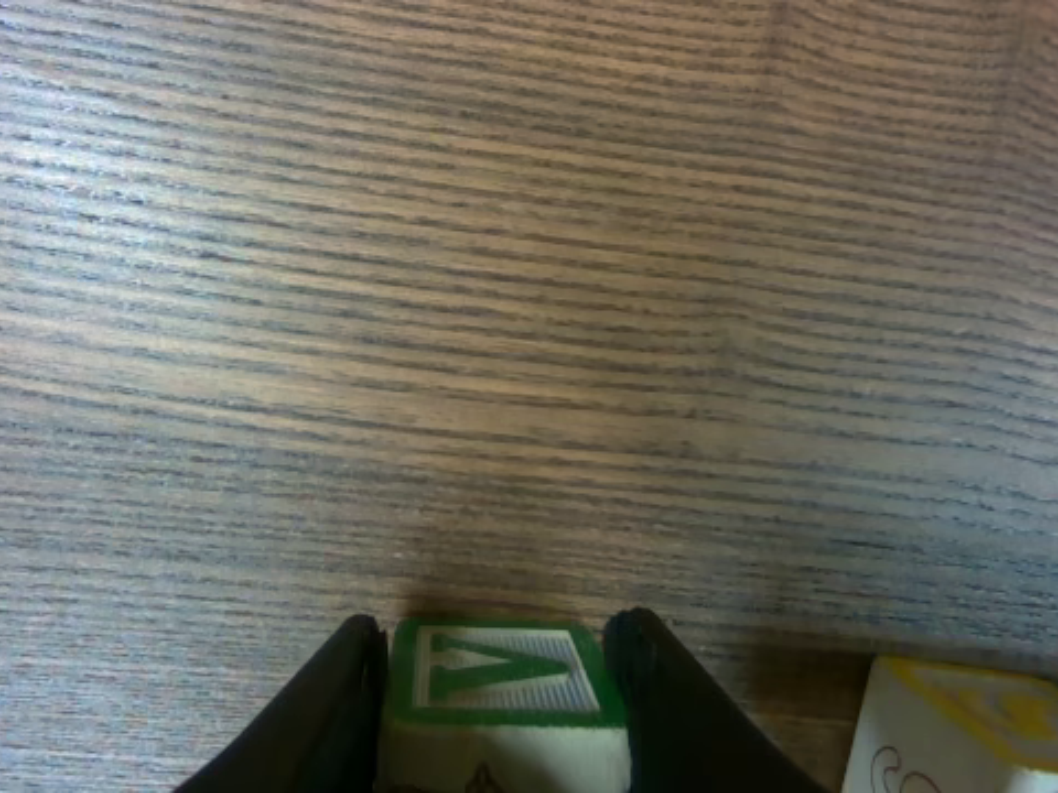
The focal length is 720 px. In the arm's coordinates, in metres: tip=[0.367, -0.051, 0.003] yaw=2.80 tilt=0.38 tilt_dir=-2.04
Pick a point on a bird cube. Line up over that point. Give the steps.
Bird cube: pixel (968, 730)
Where the gripper would land: (493, 651)
Error right in the image ~ 0.063 m
Error up in the image ~ -0.010 m
Image right, in the arm's axes = (cos(yaw), sin(yaw)) = (cos(2.80), sin(2.80)) = (-0.942, 0.335)
Image up, in the arm's axes = (-sin(yaw), cos(yaw)) = (-0.335, -0.942)
Move = error right * image right + error up * image up = 0.063 * (-0.942, 0.335) + (-0.010) * (-0.335, -0.942) = (-0.056, 0.031) m
Goal = tip + move = (0.367, -0.051) + (-0.056, 0.031) = (0.311, -0.020) m
Length of the move = sqrt((-0.056)**2 + 0.031**2) = 0.064 m
Lined up to begin with (within 0.02 m)? 0.064 >= 0.02, so no
